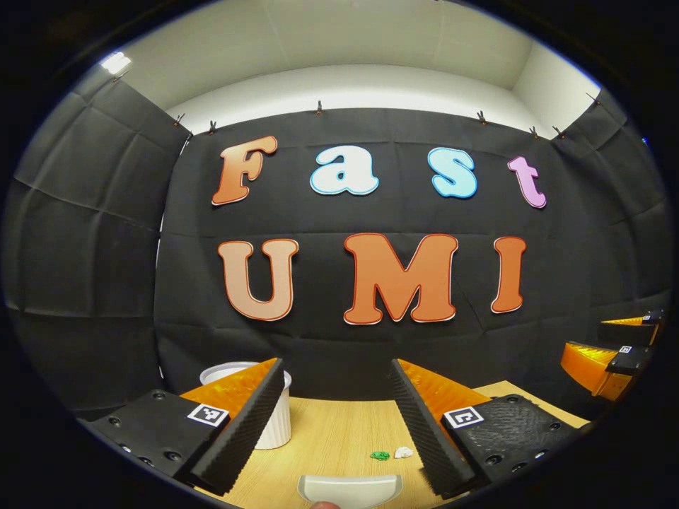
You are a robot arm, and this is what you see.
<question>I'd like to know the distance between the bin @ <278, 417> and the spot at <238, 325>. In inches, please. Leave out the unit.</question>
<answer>15.0</answer>
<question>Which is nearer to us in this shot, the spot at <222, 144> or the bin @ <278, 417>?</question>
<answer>bin @ <278, 417></answer>
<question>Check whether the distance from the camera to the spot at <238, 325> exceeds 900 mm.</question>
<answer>No</answer>
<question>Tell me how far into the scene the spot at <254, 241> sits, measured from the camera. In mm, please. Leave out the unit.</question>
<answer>727</answer>
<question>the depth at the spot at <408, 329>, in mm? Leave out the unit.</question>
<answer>635</answer>
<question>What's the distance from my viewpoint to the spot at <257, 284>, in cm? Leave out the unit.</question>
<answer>69.2</answer>
